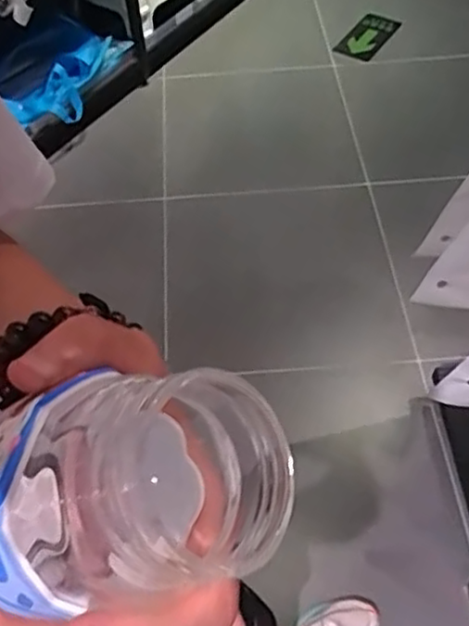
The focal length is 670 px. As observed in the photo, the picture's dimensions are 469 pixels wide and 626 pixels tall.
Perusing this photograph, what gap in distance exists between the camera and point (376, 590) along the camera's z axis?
1.319 metres

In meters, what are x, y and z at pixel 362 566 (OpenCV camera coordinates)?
(0.247, 0.487, 1.344)

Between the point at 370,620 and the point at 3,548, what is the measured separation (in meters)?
1.197

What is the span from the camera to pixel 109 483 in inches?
7.12

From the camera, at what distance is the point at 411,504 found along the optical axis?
1.386 m

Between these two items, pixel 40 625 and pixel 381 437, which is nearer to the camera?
pixel 40 625

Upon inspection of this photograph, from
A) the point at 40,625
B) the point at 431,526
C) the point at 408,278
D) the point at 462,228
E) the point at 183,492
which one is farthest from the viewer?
the point at 408,278

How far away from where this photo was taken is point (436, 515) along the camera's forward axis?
1.366 meters

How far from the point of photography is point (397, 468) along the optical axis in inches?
56.01

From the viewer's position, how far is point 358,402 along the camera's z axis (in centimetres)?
175.2

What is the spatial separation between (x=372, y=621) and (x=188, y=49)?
77.59 inches

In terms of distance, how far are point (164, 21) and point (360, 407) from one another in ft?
4.923

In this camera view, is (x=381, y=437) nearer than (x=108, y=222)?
Yes

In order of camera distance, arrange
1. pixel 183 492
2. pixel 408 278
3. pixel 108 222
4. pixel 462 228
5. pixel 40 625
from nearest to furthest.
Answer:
pixel 183 492 → pixel 40 625 → pixel 462 228 → pixel 408 278 → pixel 108 222

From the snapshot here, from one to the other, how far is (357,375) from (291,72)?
1140mm

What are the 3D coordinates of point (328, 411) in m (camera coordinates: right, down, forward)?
(0.248, 0.257, 1.808)

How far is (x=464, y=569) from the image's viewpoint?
130.4 centimetres

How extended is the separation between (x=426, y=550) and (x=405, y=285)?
660 mm

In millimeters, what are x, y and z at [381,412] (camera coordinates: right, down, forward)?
(367, 244, 1709)

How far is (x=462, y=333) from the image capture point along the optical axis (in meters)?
1.670

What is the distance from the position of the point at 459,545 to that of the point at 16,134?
1.238 m

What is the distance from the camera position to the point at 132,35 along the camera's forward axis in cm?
207.0

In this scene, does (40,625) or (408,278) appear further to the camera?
(408,278)
